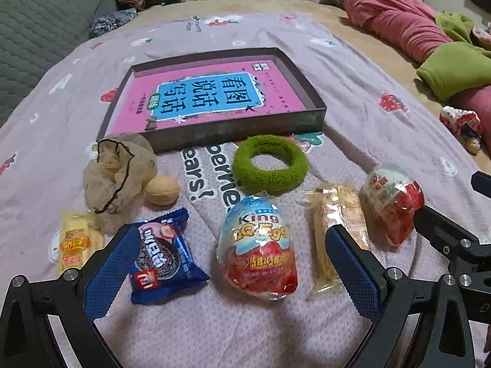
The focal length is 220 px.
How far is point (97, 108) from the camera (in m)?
0.349
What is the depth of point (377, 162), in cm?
22.4
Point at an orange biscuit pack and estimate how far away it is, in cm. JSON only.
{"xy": [335, 205], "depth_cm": 16.7}
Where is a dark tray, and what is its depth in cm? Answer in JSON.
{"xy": [239, 131], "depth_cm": 27.3}
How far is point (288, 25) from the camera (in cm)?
62.3
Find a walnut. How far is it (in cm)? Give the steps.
Position in the image: (163, 191)
Edges: (162, 175), (162, 205)
Span in the image = 205 - 175 = 30 px
Actual span ≈ 2.9 cm
Depth = focal length · actual span / span in the image = 220 · 2.9 / 30 = 21.3 cm
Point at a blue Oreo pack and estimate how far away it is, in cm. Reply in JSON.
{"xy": [163, 257], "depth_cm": 15.7}
